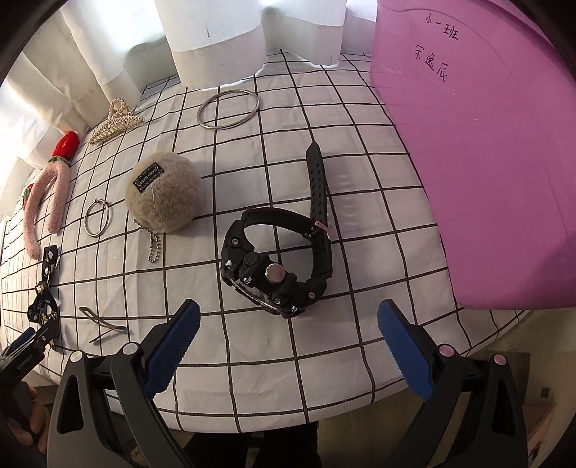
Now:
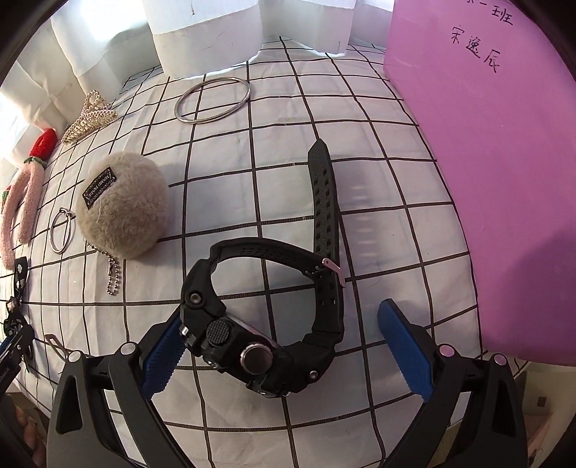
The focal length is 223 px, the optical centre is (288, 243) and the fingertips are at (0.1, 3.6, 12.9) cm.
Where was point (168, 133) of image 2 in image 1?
[194, 137]
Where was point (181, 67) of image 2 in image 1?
[199, 80]
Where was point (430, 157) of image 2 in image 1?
[405, 151]
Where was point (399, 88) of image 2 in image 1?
[382, 94]
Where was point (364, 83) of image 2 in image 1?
[352, 91]
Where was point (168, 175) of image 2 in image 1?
[199, 169]
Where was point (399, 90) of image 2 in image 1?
[381, 96]
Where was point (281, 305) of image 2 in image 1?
[289, 260]
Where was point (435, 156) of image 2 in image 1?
[409, 150]
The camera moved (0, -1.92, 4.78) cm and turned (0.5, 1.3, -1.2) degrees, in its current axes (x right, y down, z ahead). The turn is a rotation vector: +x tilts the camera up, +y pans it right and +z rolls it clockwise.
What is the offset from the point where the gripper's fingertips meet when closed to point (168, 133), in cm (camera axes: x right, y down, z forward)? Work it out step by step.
In image 1: (194, 137)
Lens distortion: too large to triangulate
Depth ≈ 15.2 cm
Right of the camera ≈ -10.2 cm
Down from the camera ≈ -9.4 cm
From the fingertips = (right, down, depth) - fingertips = (-10.2, -9.4, 15.2) - (0.1, 3.6, 12.9) = (-10.3, -13.0, 2.3) cm
Is that point where the fingertips would close? no
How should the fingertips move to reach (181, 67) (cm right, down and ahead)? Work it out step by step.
In image 1: (199, 80)
Lens distortion: too large to triangulate
Depth ≈ 16.0 cm
Right of the camera ≈ -11.5 cm
Down from the camera ≈ -19.0 cm
From the fingertips = (right, down, depth) - fingertips = (-11.5, -19.0, 16.0) - (0.1, 3.6, 12.9) = (-11.6, -22.6, 3.1) cm
Is that point where the fingertips would close? no
